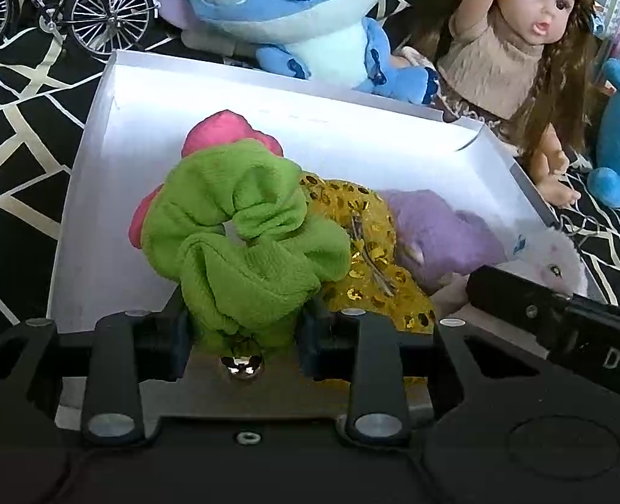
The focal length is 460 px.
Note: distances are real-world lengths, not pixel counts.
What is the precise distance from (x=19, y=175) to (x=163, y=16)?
188mm

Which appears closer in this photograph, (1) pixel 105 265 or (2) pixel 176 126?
(1) pixel 105 265

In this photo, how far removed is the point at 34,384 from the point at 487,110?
1.327ft

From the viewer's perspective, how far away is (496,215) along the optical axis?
320mm

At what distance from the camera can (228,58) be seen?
34.0 centimetres

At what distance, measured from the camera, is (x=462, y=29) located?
347 mm

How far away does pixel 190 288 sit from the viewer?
12.6 cm

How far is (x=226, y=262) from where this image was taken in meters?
0.126

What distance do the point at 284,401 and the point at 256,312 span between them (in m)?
0.061

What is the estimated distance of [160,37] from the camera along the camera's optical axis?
0.331m

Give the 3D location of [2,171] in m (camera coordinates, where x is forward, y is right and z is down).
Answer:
(0.191, -0.155, -0.037)

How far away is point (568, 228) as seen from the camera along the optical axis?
0.368 m

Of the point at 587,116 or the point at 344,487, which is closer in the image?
the point at 344,487

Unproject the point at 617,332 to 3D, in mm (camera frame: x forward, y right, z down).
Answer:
(108, 89, 26)

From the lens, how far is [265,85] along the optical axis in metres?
0.281

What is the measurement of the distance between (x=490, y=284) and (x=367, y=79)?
0.692 ft

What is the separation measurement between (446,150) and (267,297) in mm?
272

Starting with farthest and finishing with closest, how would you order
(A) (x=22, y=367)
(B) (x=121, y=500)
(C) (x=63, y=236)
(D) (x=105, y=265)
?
(D) (x=105, y=265) → (C) (x=63, y=236) → (A) (x=22, y=367) → (B) (x=121, y=500)

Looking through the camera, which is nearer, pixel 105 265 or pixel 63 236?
pixel 63 236

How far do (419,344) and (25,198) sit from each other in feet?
0.616

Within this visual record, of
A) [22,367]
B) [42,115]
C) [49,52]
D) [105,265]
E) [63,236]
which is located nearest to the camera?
[22,367]

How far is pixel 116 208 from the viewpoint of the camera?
202mm

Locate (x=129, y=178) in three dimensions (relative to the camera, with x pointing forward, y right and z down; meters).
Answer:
(0.218, -0.092, -0.036)
